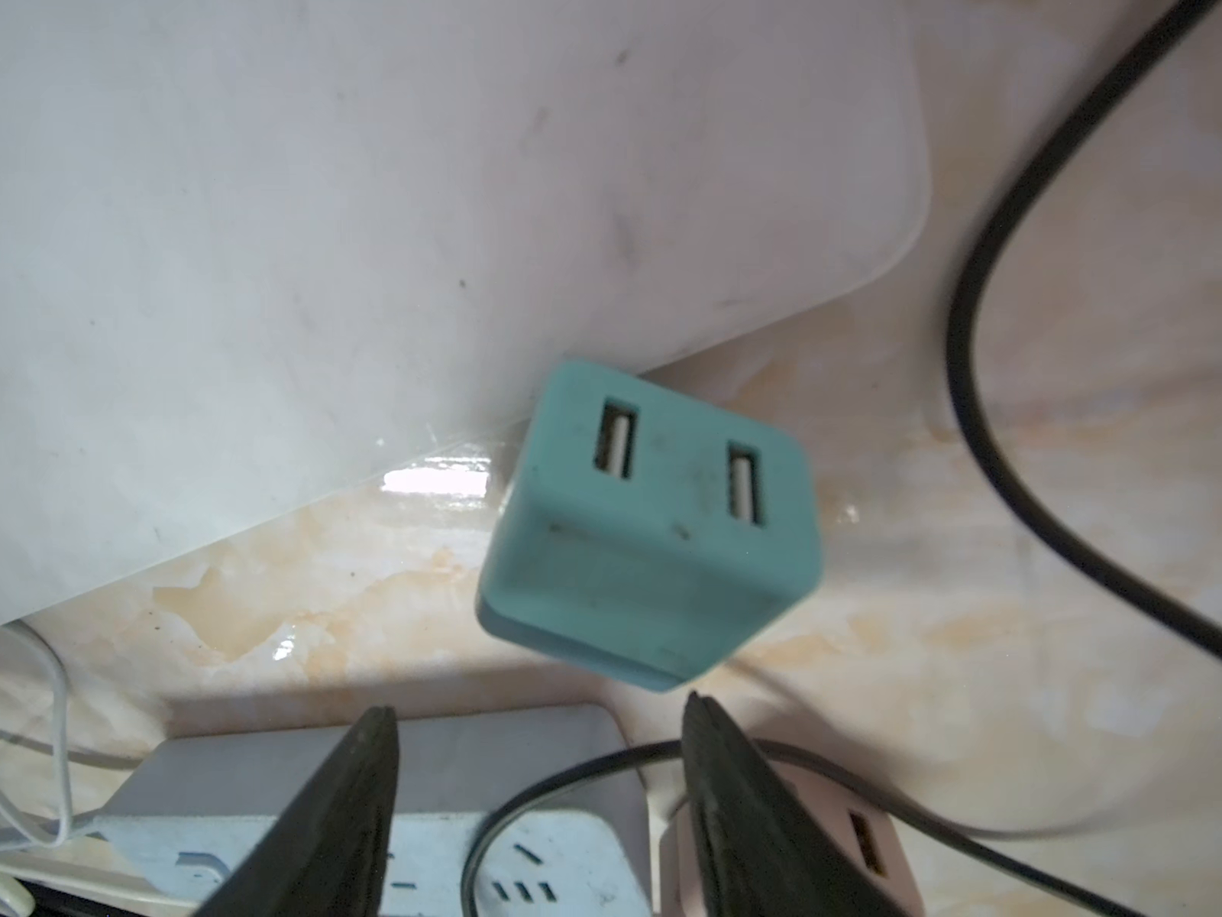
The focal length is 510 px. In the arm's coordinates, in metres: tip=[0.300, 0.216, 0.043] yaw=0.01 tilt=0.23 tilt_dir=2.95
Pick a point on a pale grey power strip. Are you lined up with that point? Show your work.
Pale grey power strip: pixel (210, 791)
Spot straight below the gripper: (563, 656)
Offset right in the picture ≈ -0.106 m
Offset up in the picture ≈ -0.066 m
Picture right, in the arm's axes = (cos(yaw), sin(yaw)) = (cos(0.01), sin(0.01)) = (1.000, 0.010)
Picture up, in the arm's axes = (-sin(yaw), cos(yaw)) = (-0.010, 1.000)
Move = offset right × picture right + offset up × picture up = -0.106 × (1.000, 0.010) + (-0.066) × (-0.010, 1.000) = (-0.105, -0.067) m
Target = tip + move = (0.300, 0.216) + (-0.105, -0.067) = (0.195, 0.149) m
Length of the move = √((-0.105)² + (-0.067)²) = 0.125 m
Lined up (within 0.02 m)? 0.125 ≥ 0.02, so no
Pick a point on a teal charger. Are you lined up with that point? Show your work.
Teal charger: pixel (653, 552)
Spot straight below the gripper: (563, 656)
Offset right in the picture ≈ 0.015 m
Offset up in the picture ≈ 0.047 m
Picture right, in the arm's axes = (cos(yaw), sin(yaw)) = (cos(0.01), sin(0.01)) = (1.000, 0.010)
Picture up, in the arm's axes = (-sin(yaw), cos(yaw)) = (-0.010, 1.000)
Move = offset right × picture right + offset up × picture up = 0.015 × (1.000, 0.010) + 0.047 × (-0.010, 1.000) = (0.015, 0.047) m
Target = tip + move = (0.300, 0.216) + (0.015, 0.047) = (0.315, 0.263) m
Length of the move = √(0.015² + 0.047²) = 0.049 m
Lined up (within 0.02 m)? 0.049 ≥ 0.02, so no
